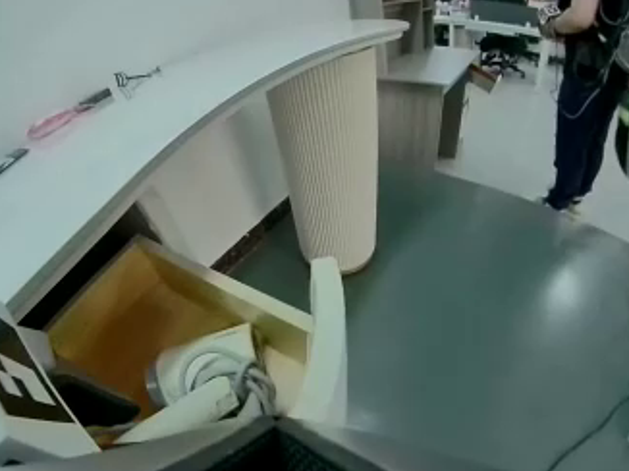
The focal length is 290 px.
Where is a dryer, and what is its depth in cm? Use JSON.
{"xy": [199, 371], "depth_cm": 24.7}
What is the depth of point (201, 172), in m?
0.913
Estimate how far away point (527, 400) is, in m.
0.621
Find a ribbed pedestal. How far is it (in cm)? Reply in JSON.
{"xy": [332, 157], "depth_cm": 67.5}
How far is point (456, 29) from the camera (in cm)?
235.7
